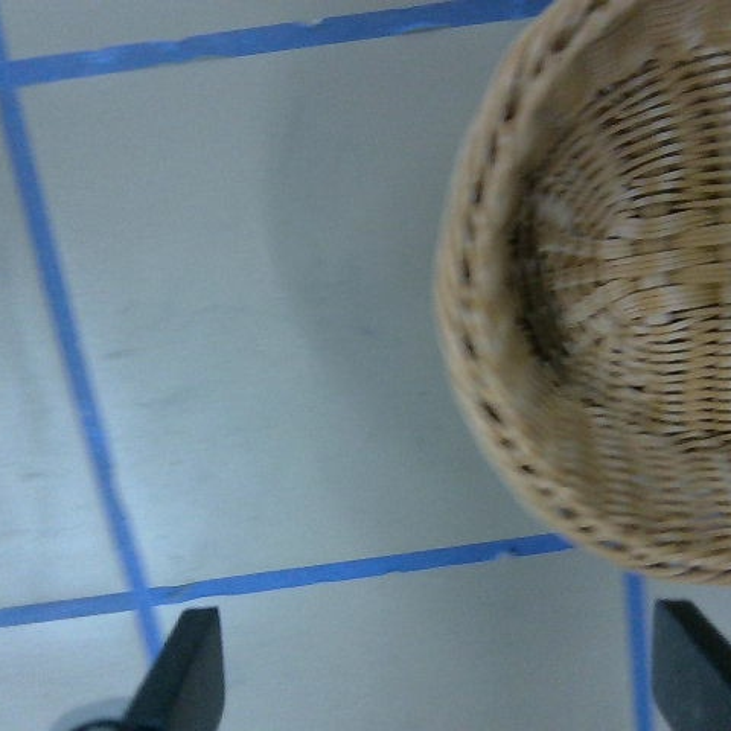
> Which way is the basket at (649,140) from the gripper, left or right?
right
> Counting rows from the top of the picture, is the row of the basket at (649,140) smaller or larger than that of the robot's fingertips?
smaller
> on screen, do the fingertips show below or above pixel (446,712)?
above
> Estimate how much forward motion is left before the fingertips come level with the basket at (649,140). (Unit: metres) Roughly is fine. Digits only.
0.14
